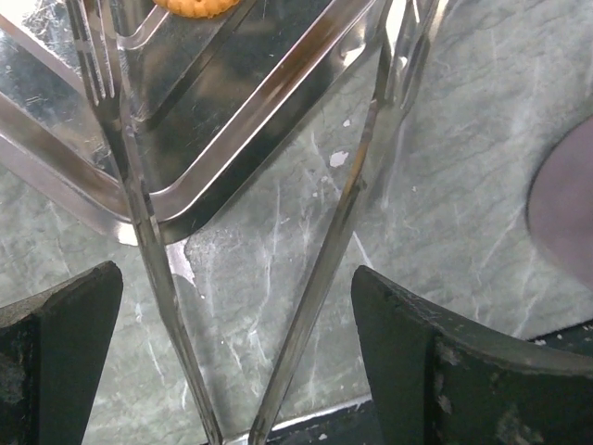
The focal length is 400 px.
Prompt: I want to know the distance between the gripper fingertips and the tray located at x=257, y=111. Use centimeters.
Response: 6.5

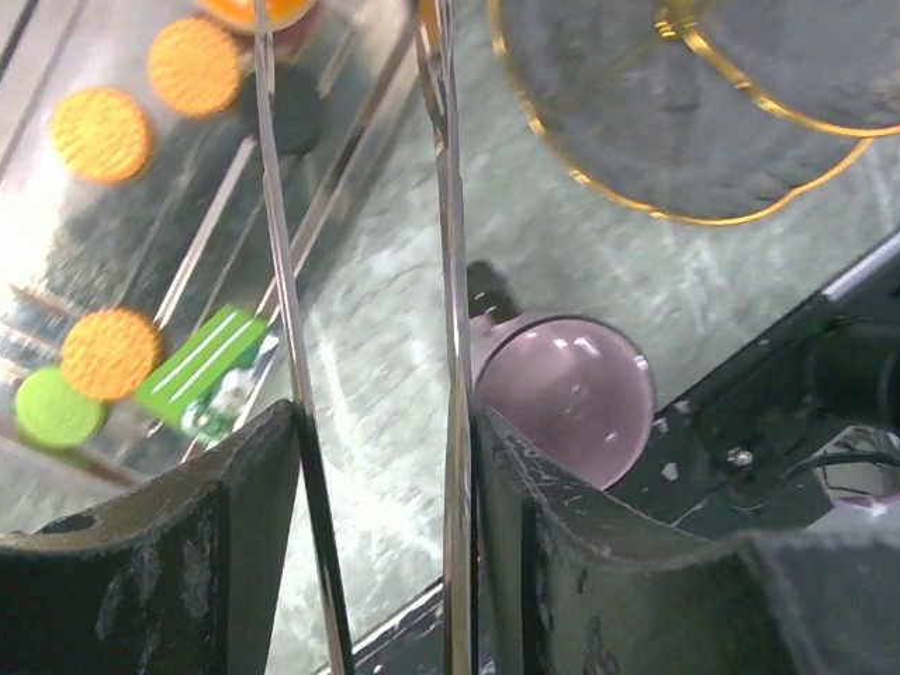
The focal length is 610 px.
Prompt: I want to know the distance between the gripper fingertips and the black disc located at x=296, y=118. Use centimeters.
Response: 22.7

